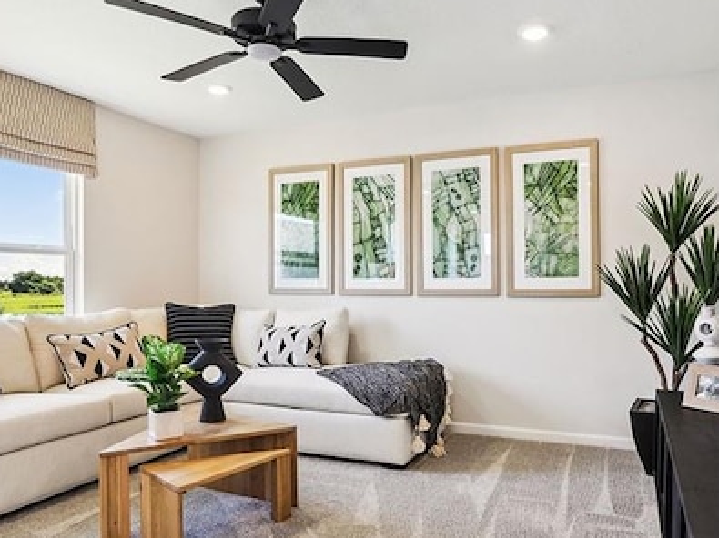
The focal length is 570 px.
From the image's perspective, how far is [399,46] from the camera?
100 inches

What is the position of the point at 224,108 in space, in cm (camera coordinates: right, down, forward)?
(-103, -125, 456)

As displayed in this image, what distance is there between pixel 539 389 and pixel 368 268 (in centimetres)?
163

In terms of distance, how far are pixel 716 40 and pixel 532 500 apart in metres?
2.73

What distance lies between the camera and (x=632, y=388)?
3.69 m

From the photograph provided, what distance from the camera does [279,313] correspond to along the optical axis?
15.4 ft

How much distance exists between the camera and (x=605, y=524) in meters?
2.52

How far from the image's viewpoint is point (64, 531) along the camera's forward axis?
2.69 meters

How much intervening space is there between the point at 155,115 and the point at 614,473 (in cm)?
427

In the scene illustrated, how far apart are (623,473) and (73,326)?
3599mm

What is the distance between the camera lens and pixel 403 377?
3.63m

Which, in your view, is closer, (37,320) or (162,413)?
(162,413)

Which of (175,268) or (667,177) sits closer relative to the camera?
(667,177)

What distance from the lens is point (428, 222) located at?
4.39 meters

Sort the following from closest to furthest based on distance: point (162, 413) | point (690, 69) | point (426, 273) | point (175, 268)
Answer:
point (162, 413) < point (690, 69) < point (426, 273) < point (175, 268)

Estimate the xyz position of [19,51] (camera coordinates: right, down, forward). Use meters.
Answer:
(-1.98, -1.27, 3.57)

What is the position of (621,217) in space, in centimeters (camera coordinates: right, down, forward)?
(179, -35, 376)

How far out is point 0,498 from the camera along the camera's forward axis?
2801mm

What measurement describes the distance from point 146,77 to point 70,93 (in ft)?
2.49

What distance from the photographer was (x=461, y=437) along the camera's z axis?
13.5 ft

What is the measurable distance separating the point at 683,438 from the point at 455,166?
2.84 m

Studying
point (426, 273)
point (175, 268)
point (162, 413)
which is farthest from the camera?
point (175, 268)

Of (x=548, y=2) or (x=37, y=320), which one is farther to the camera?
(x=37, y=320)
